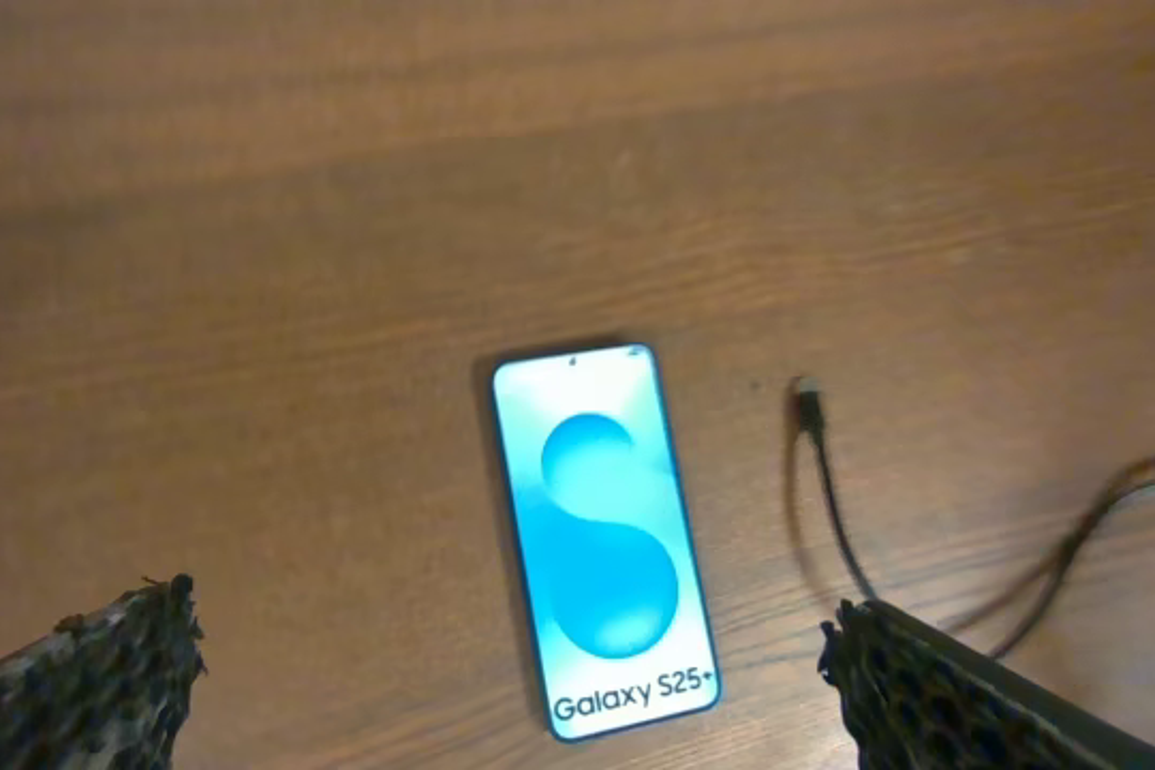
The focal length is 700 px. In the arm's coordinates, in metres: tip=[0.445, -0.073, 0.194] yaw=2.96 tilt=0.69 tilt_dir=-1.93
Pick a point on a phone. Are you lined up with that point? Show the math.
Phone: at (599, 514)
Where the gripper would land if it went straight down: (455, 570)
Offset right in the picture: about 0.061 m
Offset up in the picture: about 0.023 m
Picture right, in the arm's axes = (cos(yaw), sin(yaw)) = (cos(2.96), sin(2.96)) = (-0.984, 0.181)
Picture up, in the arm's axes = (-sin(yaw), cos(yaw)) = (-0.181, -0.984)
Move = offset right * picture right + offset up * picture up = 0.061 * (-0.984, 0.181) + 0.023 * (-0.181, -0.984) = (-0.064, -0.012) m
New position = tip + move = (0.445, -0.073) + (-0.064, -0.012) = (0.381, -0.085) m
Distance to move = sqrt((-0.064)^2 + (-0.012)^2) = 0.065 m
Lined up (within 0.02 m)? 0.065 >= 0.02, so no
